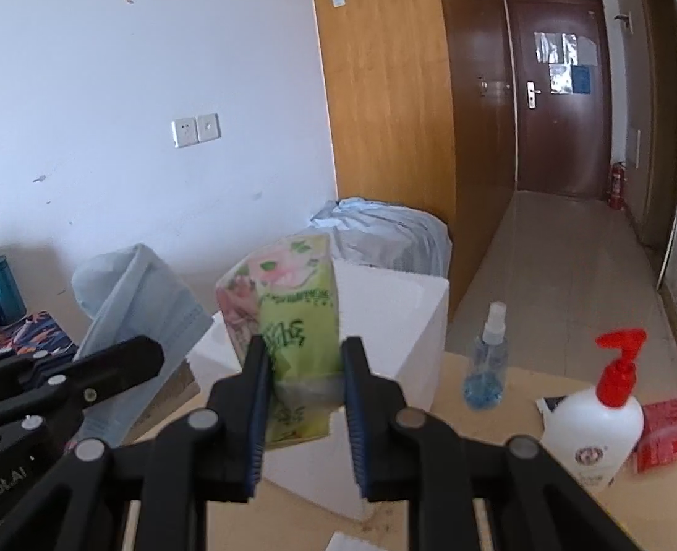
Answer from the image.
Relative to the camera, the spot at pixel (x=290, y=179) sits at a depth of 4.9 feet.
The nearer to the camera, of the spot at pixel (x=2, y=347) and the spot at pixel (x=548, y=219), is the spot at pixel (x=2, y=347).
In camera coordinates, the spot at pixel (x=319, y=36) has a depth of 4.8 feet.
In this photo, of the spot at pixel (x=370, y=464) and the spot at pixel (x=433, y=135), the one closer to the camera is the spot at pixel (x=370, y=464).
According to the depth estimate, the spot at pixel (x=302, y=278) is 0.4 feet from the camera.
